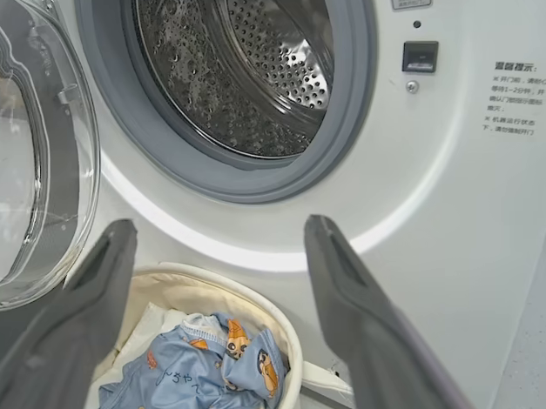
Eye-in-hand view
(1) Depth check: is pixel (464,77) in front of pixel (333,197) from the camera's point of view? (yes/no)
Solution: yes
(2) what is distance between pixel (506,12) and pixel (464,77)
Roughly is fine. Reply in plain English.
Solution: Pixel (506,12) and pixel (464,77) are 48mm apart.
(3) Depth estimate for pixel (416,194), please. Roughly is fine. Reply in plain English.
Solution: The photo places pixel (416,194) at a depth of 367mm.
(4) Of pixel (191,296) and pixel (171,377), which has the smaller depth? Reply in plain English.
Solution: Of pixel (191,296) and pixel (171,377), nearest the camera position is pixel (171,377).
